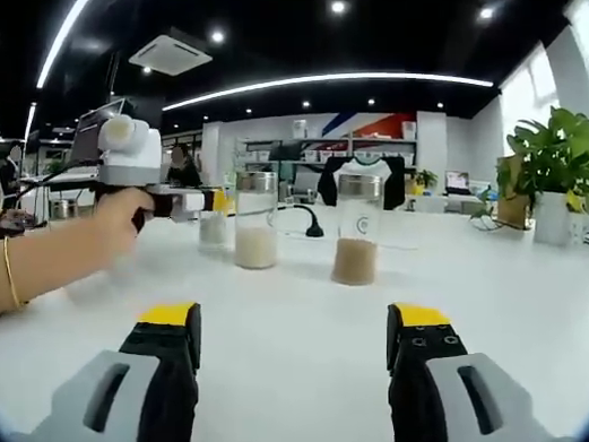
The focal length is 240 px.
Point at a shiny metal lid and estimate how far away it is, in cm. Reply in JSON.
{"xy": [252, 182], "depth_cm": 28.3}
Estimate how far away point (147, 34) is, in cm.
215.7
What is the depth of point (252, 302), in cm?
21.0
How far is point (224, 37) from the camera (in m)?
2.683
